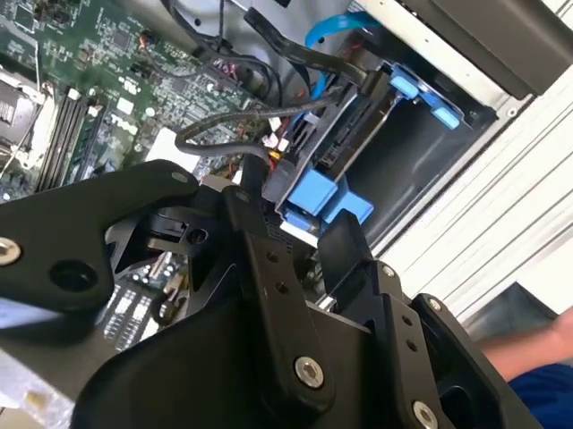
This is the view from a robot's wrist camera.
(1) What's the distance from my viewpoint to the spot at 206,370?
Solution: 6.4 centimeters
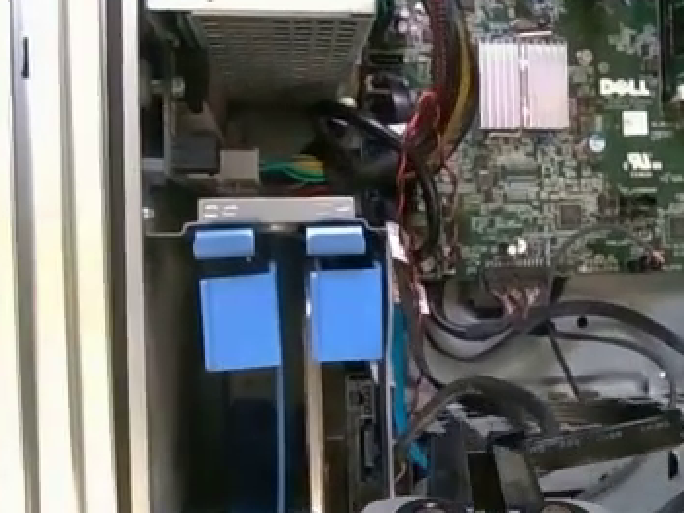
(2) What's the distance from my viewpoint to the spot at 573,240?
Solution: 36.0 centimeters
